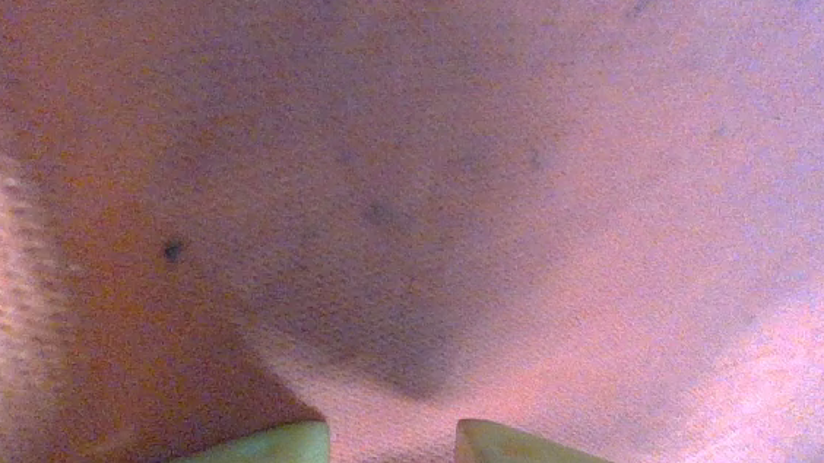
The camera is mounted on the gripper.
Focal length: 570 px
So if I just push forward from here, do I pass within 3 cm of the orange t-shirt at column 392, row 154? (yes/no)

no

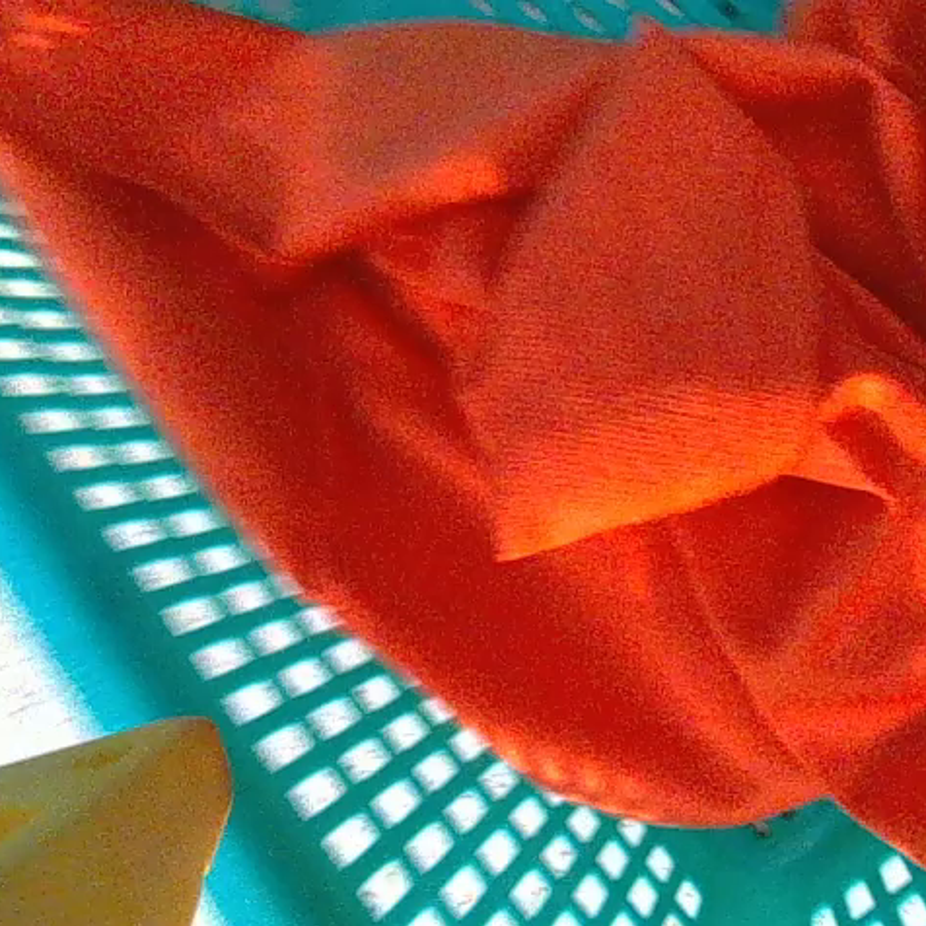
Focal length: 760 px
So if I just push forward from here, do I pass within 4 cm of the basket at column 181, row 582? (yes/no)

no

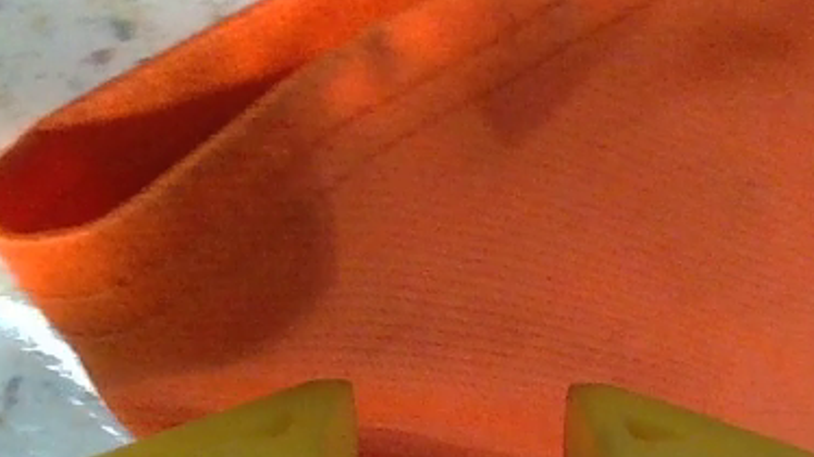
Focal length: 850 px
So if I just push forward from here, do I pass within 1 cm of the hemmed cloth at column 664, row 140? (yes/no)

no

